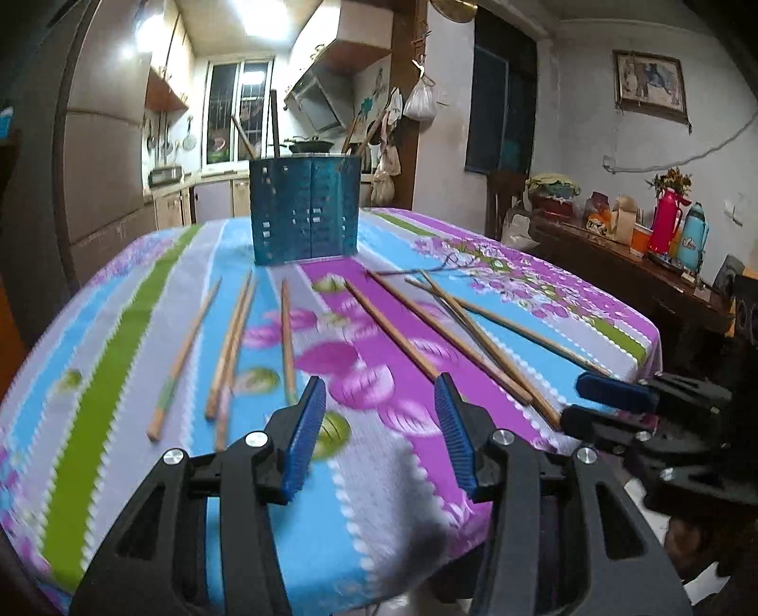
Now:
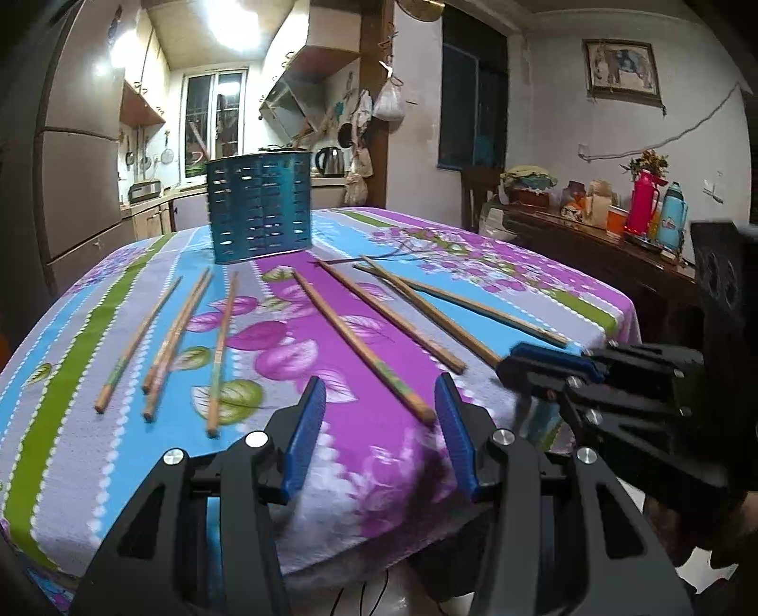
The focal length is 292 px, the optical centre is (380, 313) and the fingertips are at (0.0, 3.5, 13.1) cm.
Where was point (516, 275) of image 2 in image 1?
[558, 298]
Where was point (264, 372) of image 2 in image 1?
[342, 401]
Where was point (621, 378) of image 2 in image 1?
[663, 406]
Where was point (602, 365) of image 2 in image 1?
[656, 395]
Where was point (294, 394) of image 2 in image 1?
[381, 429]
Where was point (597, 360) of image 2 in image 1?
[652, 389]
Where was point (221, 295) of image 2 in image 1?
[273, 306]
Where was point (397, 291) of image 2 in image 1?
[456, 313]
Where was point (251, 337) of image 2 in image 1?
[319, 359]
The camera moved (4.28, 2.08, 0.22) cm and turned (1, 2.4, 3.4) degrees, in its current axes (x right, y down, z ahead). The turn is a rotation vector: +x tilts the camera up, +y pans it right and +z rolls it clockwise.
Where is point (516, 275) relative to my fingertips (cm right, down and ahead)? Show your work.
In image 1: (558, 298)
Lens distortion: too large to triangulate
Depth ≈ 32.1 cm
Right of the camera ≈ 16.2 cm
Down from the camera ≈ -4.6 cm
Offset = (right, down, depth) - fingertips = (16.2, -4.6, 32.1) - (0.0, 3.5, 13.1) = (16.2, -8.1, 19.0) cm
Between the fingers? no
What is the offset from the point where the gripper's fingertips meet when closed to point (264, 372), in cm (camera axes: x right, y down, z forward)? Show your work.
In image 1: (342, 401)
Lens distortion: too large to triangulate
Depth ≈ 15.8 cm
Right of the camera ≈ -6.8 cm
Down from the camera ≈ 3.4 cm
Offset = (right, down, depth) - fingertips = (-6.8, 3.4, 15.8) - (0.0, 3.5, 13.1) = (-6.8, -0.1, 2.7) cm
Between the fingers? no
